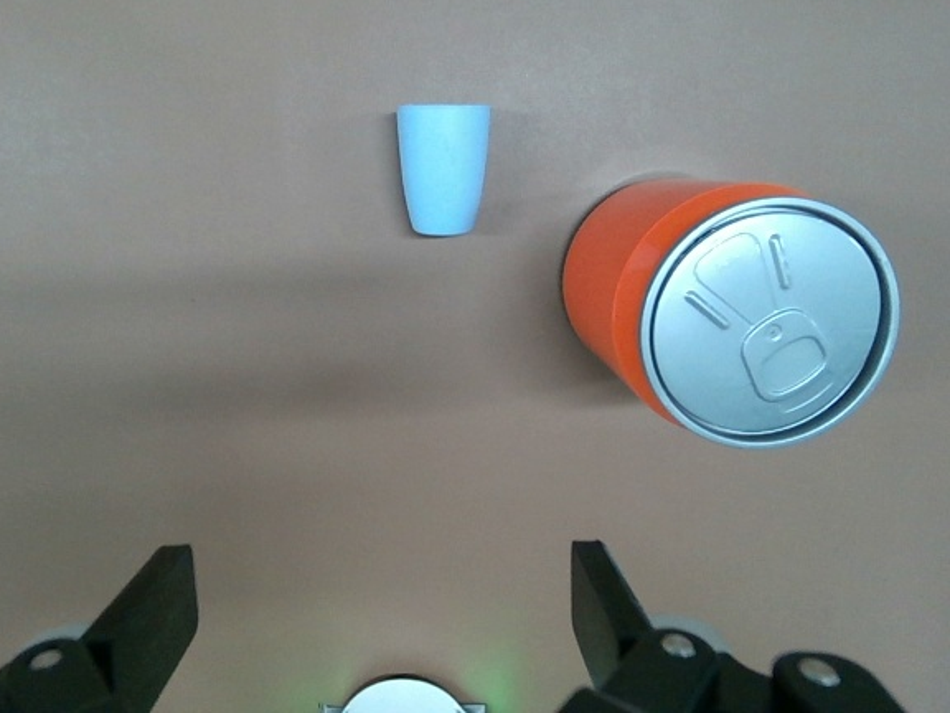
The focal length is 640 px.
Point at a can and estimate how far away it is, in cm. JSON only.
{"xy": [739, 301], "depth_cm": 40.0}
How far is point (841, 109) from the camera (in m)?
0.564
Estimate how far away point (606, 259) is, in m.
0.479
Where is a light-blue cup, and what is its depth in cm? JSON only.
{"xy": [442, 136], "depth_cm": 50.7}
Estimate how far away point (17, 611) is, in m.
0.684
